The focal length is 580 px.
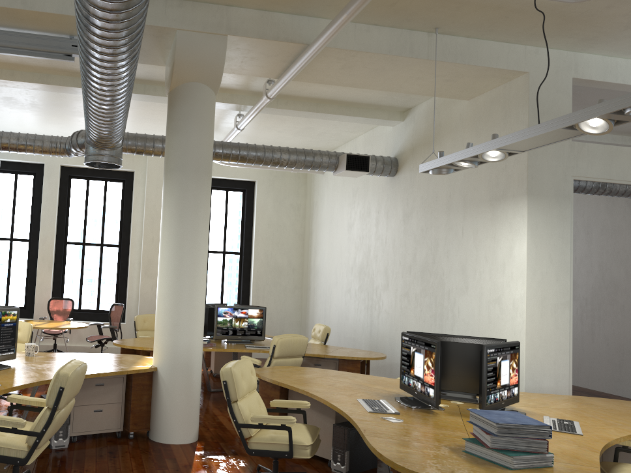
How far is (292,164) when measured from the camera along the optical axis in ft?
29.5

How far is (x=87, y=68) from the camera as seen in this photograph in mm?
4623

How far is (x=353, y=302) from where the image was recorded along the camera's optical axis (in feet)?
35.2

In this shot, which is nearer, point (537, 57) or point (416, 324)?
point (537, 57)

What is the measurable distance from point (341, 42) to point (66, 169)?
25.5 feet

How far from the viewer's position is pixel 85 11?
11.8ft

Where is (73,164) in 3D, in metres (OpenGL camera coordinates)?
(-5.07, 1.54, -11.56)

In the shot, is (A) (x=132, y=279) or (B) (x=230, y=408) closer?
(B) (x=230, y=408)

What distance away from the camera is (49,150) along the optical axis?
27.1ft

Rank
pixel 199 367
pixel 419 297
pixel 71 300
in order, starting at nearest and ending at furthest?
1. pixel 199 367
2. pixel 419 297
3. pixel 71 300

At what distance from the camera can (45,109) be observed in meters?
9.20

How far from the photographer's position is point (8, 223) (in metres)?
16.3

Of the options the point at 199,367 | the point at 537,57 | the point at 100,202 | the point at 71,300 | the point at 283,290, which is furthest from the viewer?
the point at 100,202

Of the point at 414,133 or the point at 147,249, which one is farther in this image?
the point at 147,249

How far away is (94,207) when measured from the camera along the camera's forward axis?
18084 mm

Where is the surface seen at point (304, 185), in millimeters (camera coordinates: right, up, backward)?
(-260, 1166, -13416)

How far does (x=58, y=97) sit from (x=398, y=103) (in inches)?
207

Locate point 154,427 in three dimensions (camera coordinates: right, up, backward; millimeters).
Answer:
(-1608, -1946, -5658)

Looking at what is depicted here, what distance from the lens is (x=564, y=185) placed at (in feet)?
23.2

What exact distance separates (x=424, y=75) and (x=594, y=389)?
7849 millimetres

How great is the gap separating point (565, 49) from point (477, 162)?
2.33 m

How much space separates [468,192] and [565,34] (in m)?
2.04

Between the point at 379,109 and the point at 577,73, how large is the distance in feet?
9.43
